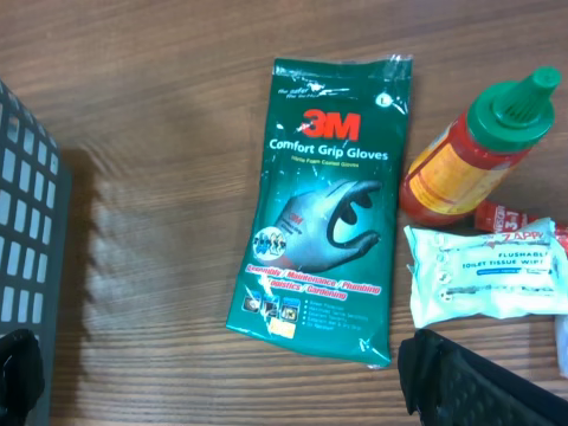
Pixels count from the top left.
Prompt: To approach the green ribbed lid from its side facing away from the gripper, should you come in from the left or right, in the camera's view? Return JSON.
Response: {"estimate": "right"}

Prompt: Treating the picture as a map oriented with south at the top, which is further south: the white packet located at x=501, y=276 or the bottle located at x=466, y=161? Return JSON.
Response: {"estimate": "the bottle"}

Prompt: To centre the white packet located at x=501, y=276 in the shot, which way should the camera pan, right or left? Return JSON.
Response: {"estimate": "right"}

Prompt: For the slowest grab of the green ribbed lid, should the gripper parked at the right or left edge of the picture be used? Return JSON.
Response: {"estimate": "left"}

